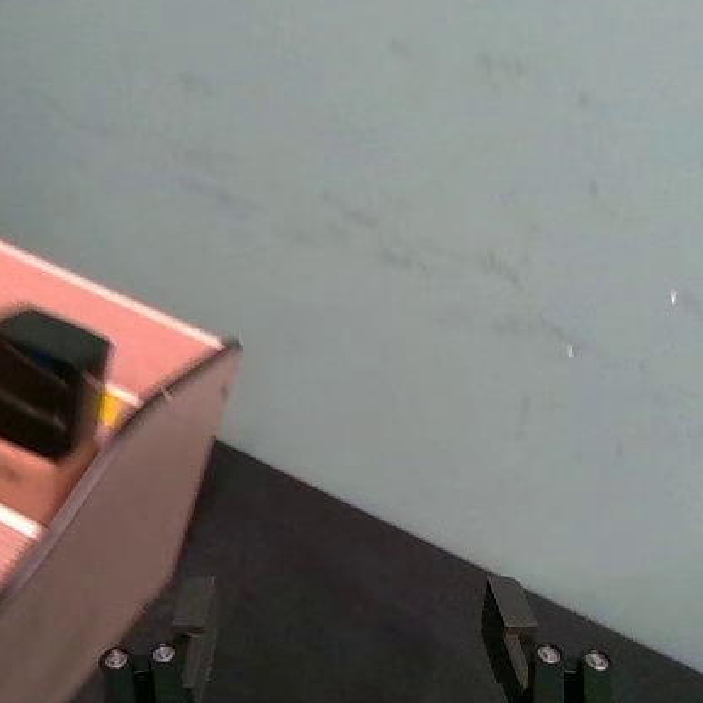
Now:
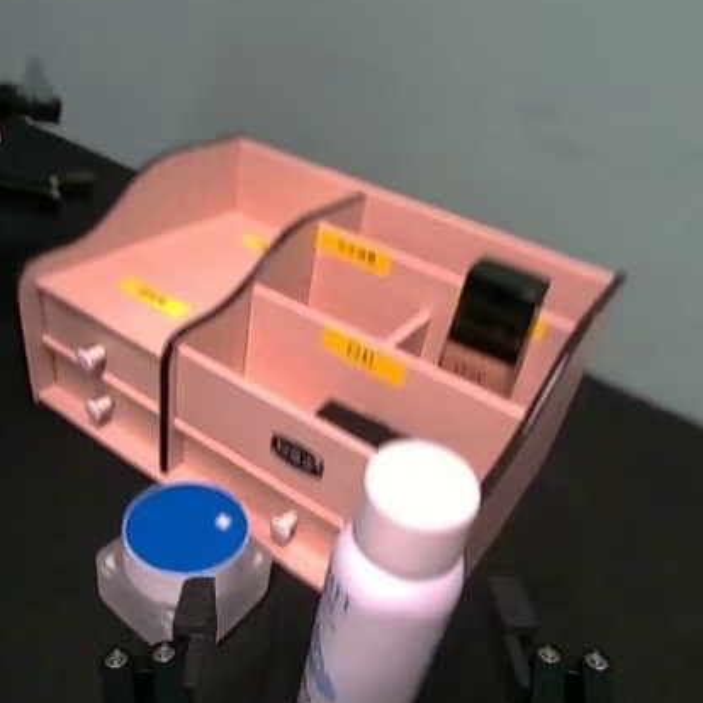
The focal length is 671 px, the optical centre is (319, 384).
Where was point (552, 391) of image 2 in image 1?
[92, 495]
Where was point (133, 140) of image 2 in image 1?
out of view
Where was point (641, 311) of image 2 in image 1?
[304, 386]
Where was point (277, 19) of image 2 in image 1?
out of view
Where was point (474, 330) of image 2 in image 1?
[2, 411]
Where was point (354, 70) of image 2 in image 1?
out of view
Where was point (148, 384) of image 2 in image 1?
out of view
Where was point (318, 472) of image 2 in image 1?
out of view
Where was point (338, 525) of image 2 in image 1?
out of view
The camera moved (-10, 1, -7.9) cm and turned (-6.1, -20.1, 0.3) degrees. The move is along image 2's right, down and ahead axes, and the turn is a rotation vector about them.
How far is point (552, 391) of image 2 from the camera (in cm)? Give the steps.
Match in image 1: (92, 495)
Lens distortion: small
Corrected for the turn = (92, 495) rotated by (6.1, 20.1, -0.3) degrees = (337, 419)
Disparity in x = 337 - 552 = -215 px
Pixels from centre = 337 - 319 = 18 px
Depth = (focal length · move right - pixels from centre · move ahead) / disparity = (671 · (-10) - 18 · (-7.9)) / (-215) = (-6710 - (-142.2)) / (-215) = -6567.8 / (-215) = 30.5 cm
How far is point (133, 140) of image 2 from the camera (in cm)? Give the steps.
Match in image 1: out of view, so can't triangulate
Depth by eye ≈ 76.6 cm
